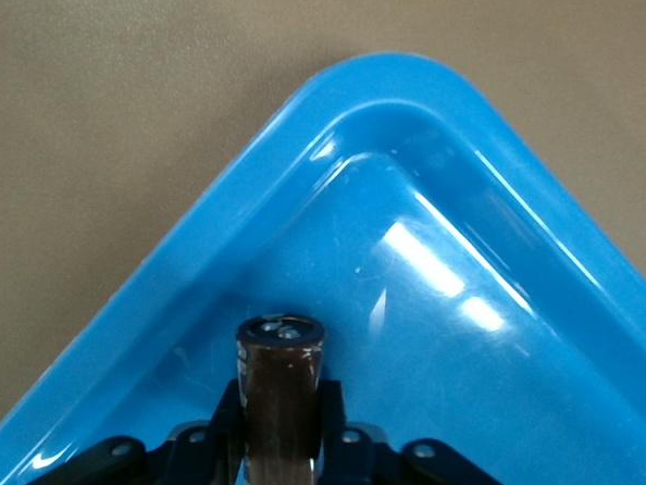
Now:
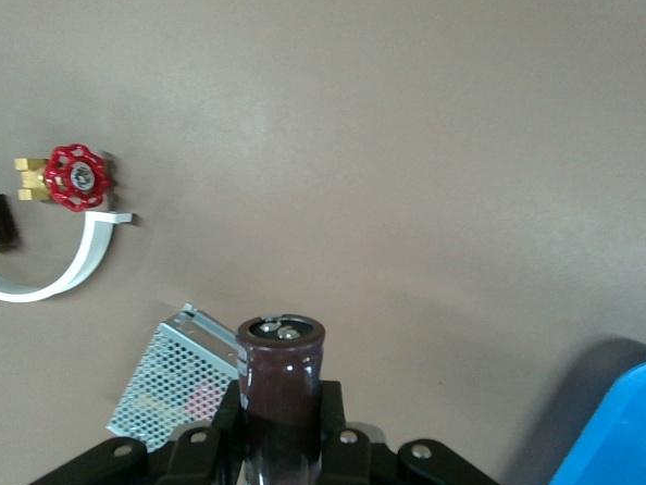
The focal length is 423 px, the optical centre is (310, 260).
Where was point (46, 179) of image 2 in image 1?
out of view
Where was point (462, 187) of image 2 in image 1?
out of view
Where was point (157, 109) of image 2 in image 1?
out of view
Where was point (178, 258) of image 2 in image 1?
out of view
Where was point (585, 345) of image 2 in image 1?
[295, 55]
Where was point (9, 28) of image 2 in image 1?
out of view
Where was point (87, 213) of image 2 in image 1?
out of view
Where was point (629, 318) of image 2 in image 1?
[397, 19]
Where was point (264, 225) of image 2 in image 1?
out of view
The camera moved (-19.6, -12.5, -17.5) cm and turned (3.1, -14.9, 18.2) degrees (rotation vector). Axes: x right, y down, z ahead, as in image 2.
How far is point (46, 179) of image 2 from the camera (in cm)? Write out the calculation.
Match in image 1: out of view, so can't triangulate
Estimated depth ~ 30.3 cm
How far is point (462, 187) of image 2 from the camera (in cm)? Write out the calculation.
Match in image 1: out of view, so can't triangulate
Estimated depth ~ 30.9 cm
